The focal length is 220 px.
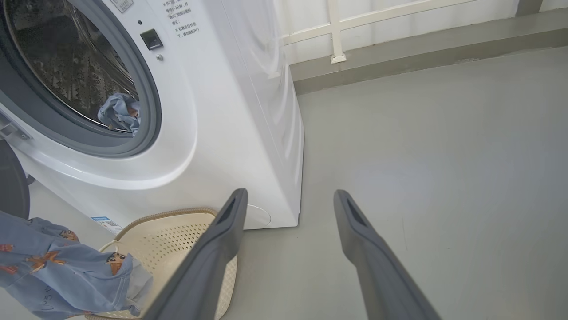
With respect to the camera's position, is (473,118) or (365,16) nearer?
(473,118)

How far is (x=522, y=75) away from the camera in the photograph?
655mm

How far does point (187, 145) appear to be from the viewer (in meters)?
0.364

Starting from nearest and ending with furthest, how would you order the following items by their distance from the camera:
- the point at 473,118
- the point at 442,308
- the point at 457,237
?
the point at 442,308
the point at 457,237
the point at 473,118

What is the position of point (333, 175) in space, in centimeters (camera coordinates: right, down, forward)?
(13.1, 4.3, 57.9)

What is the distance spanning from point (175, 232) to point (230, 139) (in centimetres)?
32.2

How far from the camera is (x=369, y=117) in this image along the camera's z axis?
0.716 m

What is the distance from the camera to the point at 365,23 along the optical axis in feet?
2.829

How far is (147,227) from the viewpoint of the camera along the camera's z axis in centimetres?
50.3

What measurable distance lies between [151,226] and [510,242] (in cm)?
71.0

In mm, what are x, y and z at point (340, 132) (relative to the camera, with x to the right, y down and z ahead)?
(181, -87, 702)

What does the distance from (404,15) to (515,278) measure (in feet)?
3.088

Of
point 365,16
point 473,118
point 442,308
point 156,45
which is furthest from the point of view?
point 365,16

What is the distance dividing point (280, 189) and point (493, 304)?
0.363 meters

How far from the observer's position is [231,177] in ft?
1.287

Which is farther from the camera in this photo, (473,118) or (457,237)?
(473,118)

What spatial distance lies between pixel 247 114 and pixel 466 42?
956 mm

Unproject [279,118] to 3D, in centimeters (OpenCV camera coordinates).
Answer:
(-1.0, -8.3, 43.7)

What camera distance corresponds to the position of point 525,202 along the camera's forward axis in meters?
0.385

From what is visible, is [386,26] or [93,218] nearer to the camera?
[93,218]

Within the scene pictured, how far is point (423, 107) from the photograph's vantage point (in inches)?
26.72

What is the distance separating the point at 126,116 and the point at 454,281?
647 mm

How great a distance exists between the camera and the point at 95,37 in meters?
0.506
